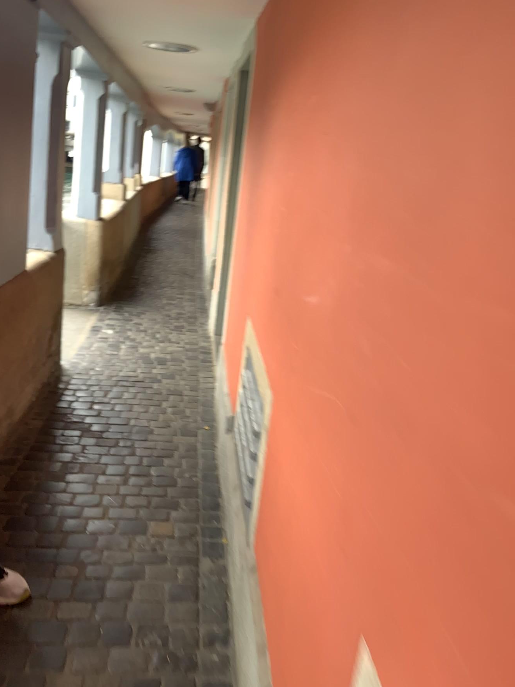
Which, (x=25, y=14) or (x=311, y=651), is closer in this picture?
(x=311, y=651)

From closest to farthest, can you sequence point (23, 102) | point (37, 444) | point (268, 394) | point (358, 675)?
point (358, 675) → point (268, 394) → point (23, 102) → point (37, 444)

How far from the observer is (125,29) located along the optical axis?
375cm

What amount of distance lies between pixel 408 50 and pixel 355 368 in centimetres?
42

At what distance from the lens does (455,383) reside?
562 mm

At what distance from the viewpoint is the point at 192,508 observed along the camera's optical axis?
2.46 meters

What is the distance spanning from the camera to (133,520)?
234 centimetres

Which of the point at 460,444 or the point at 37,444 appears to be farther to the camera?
the point at 37,444

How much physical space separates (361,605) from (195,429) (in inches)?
96.8

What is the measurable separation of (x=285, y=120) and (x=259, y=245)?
1.95 feet

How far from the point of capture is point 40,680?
1.59m

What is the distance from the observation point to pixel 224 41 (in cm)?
387

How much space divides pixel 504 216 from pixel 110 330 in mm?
4427

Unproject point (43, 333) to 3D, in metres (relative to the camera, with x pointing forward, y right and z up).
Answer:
(3.35, -1.15, 0.05)

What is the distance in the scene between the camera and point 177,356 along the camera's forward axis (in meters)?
4.27

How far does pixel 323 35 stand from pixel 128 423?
7.48 ft

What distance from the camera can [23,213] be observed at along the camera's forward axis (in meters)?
2.51

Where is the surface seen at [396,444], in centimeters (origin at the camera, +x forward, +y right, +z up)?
(69, 15, -11)

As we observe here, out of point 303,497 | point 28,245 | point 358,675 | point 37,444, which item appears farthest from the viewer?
point 28,245

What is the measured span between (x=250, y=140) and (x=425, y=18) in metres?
2.02

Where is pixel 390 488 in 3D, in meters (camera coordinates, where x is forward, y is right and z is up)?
(0.70, 0.15, -0.16)

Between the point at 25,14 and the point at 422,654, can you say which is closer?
the point at 422,654

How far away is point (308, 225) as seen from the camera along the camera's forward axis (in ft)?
4.37
